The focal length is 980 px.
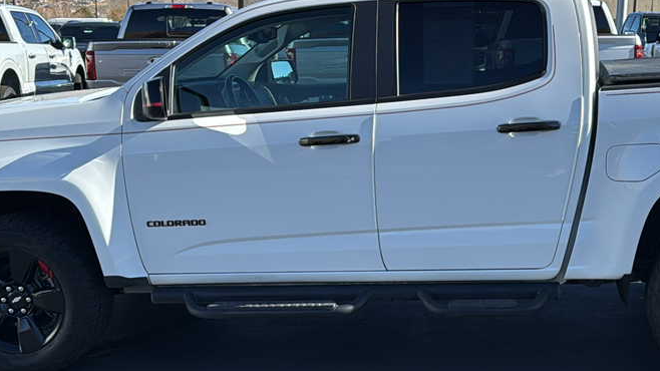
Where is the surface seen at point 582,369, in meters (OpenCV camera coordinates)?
(1.30, 0.95, 4.91)

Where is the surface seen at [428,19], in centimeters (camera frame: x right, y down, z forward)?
(48, -80, 475)

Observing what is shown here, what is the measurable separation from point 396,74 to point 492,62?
1.51 ft

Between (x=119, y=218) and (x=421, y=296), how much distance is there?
1.52 m

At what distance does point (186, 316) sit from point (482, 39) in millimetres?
2755

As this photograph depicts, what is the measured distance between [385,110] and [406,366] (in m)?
1.40

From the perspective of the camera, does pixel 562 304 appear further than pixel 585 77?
Yes

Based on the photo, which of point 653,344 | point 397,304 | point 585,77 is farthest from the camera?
point 397,304

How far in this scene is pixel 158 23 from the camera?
651 inches

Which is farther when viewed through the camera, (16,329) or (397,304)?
(397,304)

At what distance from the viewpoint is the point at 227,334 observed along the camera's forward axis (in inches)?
231

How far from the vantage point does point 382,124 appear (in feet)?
15.0

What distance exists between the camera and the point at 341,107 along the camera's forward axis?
4672mm

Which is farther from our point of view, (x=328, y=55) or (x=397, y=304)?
(x=397, y=304)

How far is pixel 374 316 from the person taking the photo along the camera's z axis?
6.04m

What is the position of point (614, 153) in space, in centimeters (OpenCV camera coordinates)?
(131, -15, 440)

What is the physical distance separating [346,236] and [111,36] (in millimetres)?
22428

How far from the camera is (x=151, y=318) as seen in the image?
6185mm

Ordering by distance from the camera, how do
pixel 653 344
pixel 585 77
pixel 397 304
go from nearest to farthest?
pixel 585 77, pixel 653 344, pixel 397 304

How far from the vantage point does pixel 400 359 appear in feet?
17.1

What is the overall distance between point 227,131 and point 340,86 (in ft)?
1.90

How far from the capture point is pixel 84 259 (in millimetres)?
5084

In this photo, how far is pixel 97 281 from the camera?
5101mm
